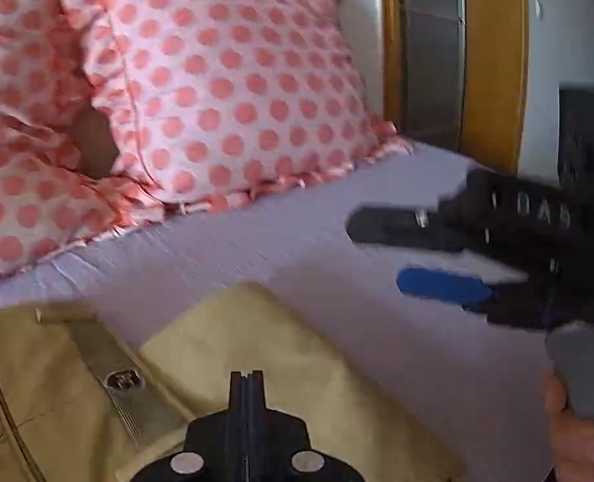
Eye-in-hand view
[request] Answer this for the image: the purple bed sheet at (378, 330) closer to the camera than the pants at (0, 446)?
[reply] No
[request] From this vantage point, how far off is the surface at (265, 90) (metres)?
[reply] About 0.474 m
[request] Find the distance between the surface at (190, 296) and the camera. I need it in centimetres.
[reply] About 32.7 cm
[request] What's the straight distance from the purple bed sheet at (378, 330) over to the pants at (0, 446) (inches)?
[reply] About 10.3 in
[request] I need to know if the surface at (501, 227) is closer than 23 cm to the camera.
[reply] Yes
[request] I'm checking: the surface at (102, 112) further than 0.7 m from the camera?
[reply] No
